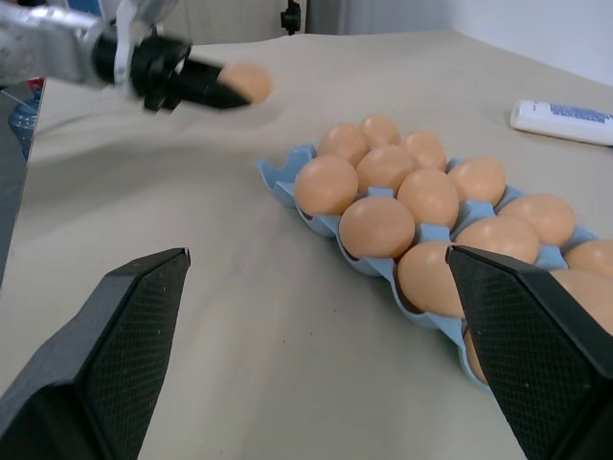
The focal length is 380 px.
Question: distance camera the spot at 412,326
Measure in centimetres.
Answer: 23 cm

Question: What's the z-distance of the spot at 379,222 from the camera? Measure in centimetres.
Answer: 23 cm

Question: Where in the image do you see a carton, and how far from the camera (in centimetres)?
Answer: 316,226, 27 cm

